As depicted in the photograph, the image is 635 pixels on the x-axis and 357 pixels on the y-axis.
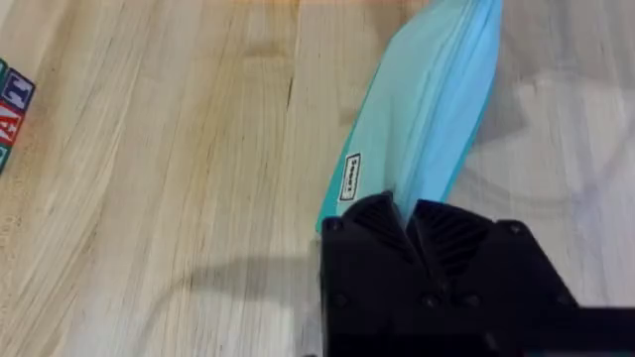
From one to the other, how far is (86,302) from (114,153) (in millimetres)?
118

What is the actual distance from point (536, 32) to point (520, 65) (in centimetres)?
4.3

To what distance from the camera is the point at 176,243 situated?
275 mm

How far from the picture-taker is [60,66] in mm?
331

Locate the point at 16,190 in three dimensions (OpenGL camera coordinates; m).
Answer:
(-0.240, -0.007, -0.291)

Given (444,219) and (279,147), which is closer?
(444,219)

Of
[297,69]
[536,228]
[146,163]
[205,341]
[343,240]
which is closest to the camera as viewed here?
[343,240]

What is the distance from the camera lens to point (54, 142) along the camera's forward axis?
1.002ft

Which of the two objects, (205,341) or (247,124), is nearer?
(205,341)

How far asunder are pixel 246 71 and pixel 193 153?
0.09 metres

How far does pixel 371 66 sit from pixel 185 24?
0.18 meters

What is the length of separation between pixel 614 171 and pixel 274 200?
0.898 ft

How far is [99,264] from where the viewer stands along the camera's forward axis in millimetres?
271

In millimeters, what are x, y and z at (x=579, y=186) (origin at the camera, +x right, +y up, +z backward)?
(210, -3, -286)

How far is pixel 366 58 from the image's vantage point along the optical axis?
1.083 ft

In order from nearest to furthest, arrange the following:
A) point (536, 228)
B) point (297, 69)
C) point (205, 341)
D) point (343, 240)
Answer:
point (343, 240), point (205, 341), point (536, 228), point (297, 69)

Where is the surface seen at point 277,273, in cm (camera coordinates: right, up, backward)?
(-2.7, -6.7, -26.7)

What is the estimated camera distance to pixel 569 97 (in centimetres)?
31.3

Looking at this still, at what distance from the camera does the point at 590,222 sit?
0.28m

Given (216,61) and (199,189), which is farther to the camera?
(216,61)

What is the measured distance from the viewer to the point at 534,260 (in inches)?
4.77

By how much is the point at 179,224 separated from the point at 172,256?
2.4 centimetres

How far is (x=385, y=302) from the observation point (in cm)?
10.8
